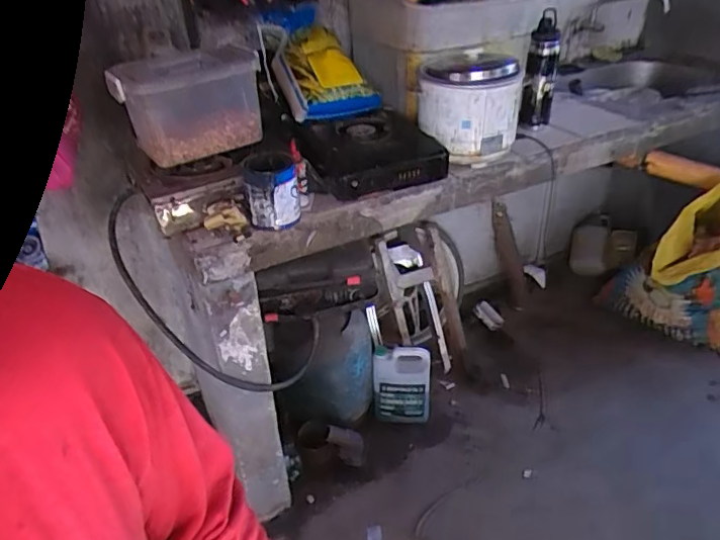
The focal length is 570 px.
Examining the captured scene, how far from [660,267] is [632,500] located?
2.527ft

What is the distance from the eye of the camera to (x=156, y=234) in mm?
1572

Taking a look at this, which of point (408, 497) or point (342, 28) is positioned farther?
point (408, 497)

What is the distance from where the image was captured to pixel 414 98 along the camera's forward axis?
4.175ft

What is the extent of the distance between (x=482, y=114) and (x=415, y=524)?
1.084m

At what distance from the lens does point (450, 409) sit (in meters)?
1.881

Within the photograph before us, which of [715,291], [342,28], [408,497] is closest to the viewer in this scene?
[342,28]

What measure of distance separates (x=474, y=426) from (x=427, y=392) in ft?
0.689

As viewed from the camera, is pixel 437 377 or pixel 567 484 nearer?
pixel 567 484

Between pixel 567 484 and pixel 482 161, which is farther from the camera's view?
pixel 567 484

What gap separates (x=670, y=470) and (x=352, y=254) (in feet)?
3.736

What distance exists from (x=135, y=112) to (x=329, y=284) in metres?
0.600

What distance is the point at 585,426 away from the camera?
181.3 centimetres

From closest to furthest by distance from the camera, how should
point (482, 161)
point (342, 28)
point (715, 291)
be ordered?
point (482, 161) → point (342, 28) → point (715, 291)

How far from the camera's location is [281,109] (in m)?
1.365

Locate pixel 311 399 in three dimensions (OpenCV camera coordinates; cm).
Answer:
(-14.1, 38.2, 167.6)

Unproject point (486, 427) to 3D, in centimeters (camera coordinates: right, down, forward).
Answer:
(40.9, 50.6, 183.6)

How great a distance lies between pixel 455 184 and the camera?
1277mm

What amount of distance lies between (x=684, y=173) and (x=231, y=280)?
1646mm

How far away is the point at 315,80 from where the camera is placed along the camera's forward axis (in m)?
1.302

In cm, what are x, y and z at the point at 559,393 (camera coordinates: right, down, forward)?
(68.6, 42.6, 195.9)

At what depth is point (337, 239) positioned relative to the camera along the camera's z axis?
1.203 metres

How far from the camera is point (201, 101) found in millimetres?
1093
